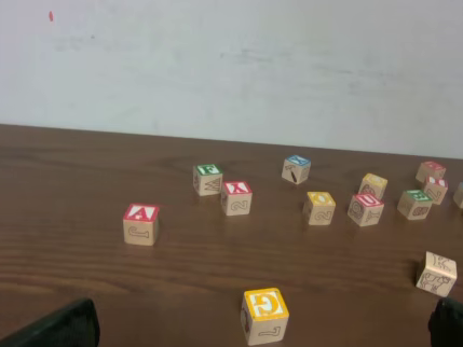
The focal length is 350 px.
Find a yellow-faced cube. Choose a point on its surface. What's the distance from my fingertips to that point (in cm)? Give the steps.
Where the fingertips would meet: at (258, 318), depth ≈ 9.5 cm
Yellow-faced cube: at (264, 316), depth ≈ 26.8 cm
Forward = object depth - fingertip depth = 26.8 - 9.5 = 17.3 cm
Right of the fingertips ≈ 0.3 cm
Down from the fingertips ≈ 6.0 cm
Total distance = sqrt(forward^2 + right^2 + down^2) = sqrt(17.3^2 + 0.3^2 + 6.0^2) = 18.3 cm
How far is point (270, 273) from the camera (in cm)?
35.3
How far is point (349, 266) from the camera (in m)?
0.378
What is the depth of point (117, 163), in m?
0.502
